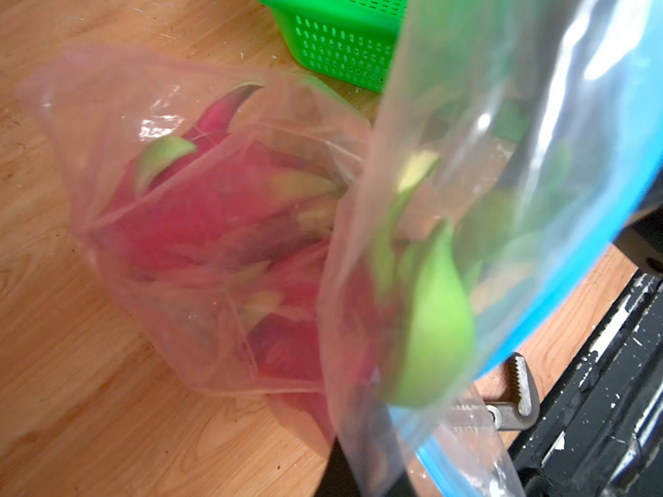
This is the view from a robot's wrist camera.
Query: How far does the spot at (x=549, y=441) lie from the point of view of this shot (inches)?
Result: About 8 inches from the camera.
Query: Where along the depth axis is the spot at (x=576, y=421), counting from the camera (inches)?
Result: It's about 8 inches away.
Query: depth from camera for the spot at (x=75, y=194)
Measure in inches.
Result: Looks like 11 inches.
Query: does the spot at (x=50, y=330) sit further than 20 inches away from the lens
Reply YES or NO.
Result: NO
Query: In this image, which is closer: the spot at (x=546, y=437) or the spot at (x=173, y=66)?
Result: Pretty sure it's the spot at (x=546, y=437).
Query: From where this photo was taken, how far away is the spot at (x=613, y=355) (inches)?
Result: It's 9 inches away.
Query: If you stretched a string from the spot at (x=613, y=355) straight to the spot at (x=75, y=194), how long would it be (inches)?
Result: Estimated: 19 inches.
